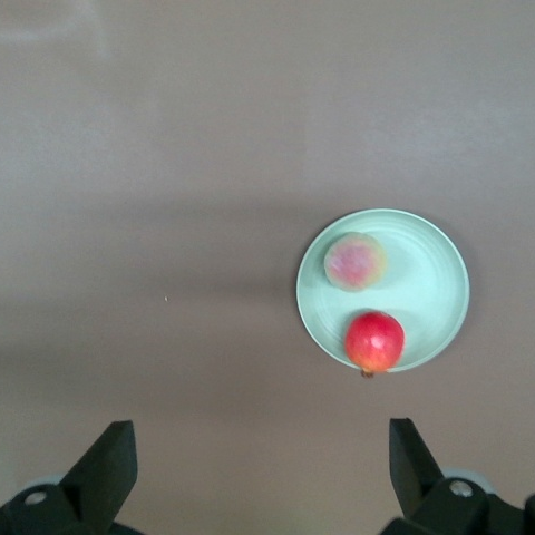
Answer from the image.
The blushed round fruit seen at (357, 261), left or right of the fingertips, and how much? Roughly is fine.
Right: 0.09 m.
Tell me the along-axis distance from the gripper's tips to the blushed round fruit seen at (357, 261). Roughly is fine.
0.37 m.
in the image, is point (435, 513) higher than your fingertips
No.
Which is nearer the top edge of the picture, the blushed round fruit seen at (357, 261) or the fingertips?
The blushed round fruit seen at (357, 261).
